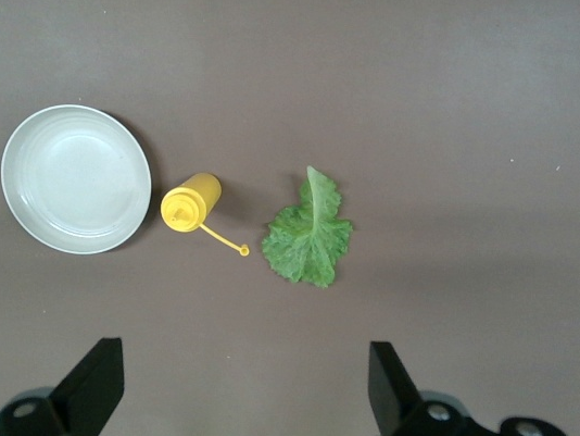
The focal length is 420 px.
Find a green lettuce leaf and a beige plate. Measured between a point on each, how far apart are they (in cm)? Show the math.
Green lettuce leaf: pixel (309, 234), depth ≈ 56.5 cm
Beige plate: pixel (77, 177), depth ≈ 56.8 cm
Offset in the image plane ≈ 32.3 cm
Depth offset = 56.8 − 56.5 = 0.3 cm
Total distance = √(offset in the image plane² + depth offset²) = √(32.3² + 0.3²) = 32.3 cm
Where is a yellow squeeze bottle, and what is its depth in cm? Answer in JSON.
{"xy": [190, 204], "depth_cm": 42.6}
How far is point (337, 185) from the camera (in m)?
0.57
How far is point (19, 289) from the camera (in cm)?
60.6
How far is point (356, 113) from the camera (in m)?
0.55
